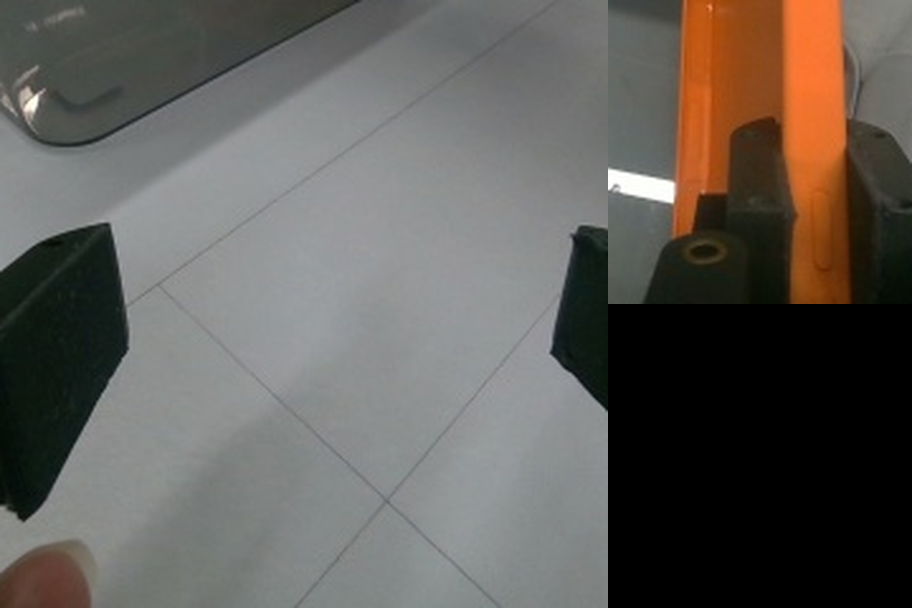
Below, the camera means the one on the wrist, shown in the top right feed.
camera to pixel (870, 26) longer than camera to pixel (624, 241)? (Y/N) Y
What depth does the camera see pixel (786, 140) at? A rough figure will do. 4 in
What is the true 3D distance from pixel (870, 26) to pixel (786, 140)? A rough figure will do. 5 in
How far is pixel (862, 26) away from pixel (862, 188)? A rough figure will do. 5 in
Find the depth of pixel (862, 26). A rough figure will do. 8 in
Need to know how much deeper pixel (649, 29) is than pixel (862, 188). A rough figure will do. 4 in
How far does pixel (649, 29) sit from pixel (624, 241)? A rough figure will do. 3 in
